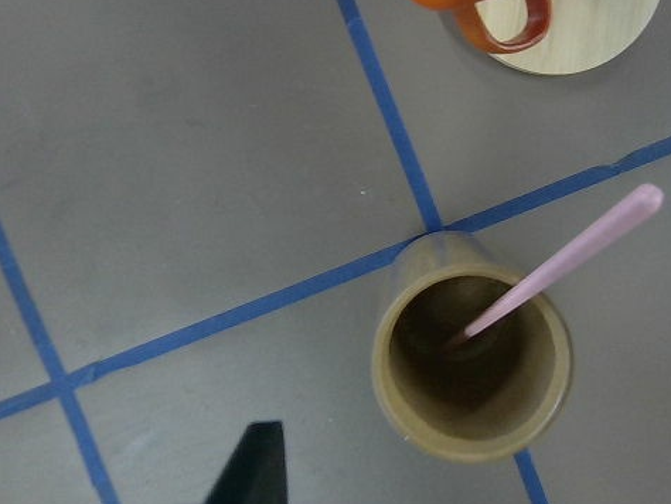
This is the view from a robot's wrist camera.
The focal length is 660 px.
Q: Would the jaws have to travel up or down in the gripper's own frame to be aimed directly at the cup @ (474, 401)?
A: down
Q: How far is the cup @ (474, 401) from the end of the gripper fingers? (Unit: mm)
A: 172
